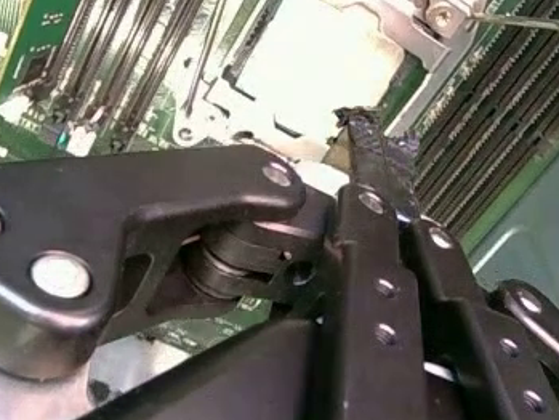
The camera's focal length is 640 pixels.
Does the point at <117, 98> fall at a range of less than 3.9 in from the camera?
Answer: No.
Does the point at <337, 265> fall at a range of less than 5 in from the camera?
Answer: Yes.
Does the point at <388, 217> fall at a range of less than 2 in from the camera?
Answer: No.
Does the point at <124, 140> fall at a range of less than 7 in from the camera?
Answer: No.
